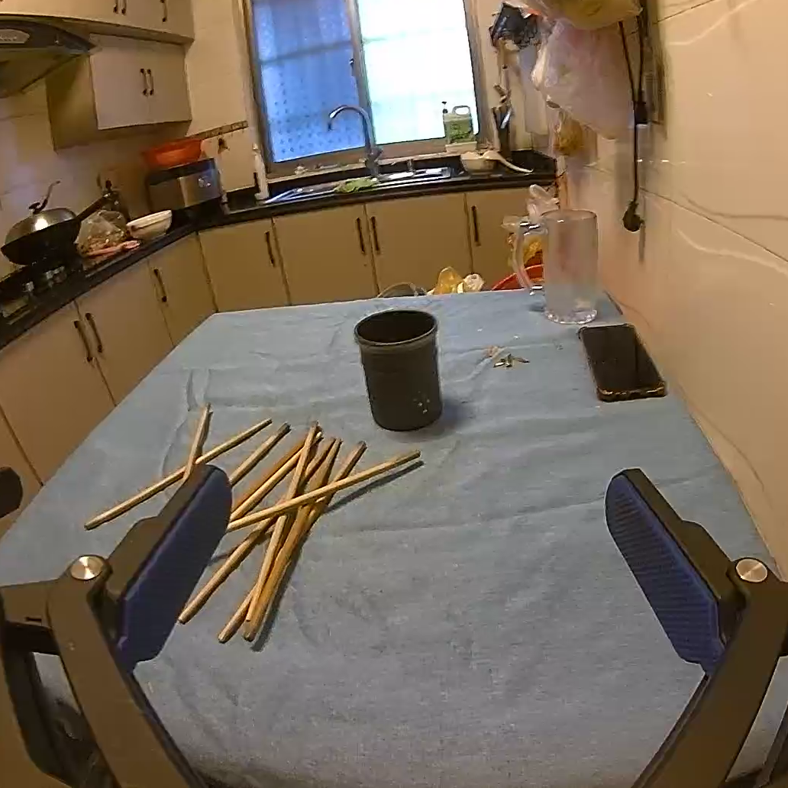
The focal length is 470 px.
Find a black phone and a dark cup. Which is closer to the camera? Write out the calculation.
Black phone: pixel (621, 366), depth: about 49.8 cm
Dark cup: pixel (409, 355), depth: about 42.3 cm
Compare the depths: 42.3 < 49.8
Closer: dark cup
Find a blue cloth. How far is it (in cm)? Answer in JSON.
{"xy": [465, 628], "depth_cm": 25.3}
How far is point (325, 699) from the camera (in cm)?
21.0
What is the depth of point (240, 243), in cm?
172.7
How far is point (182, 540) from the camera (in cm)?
8.2
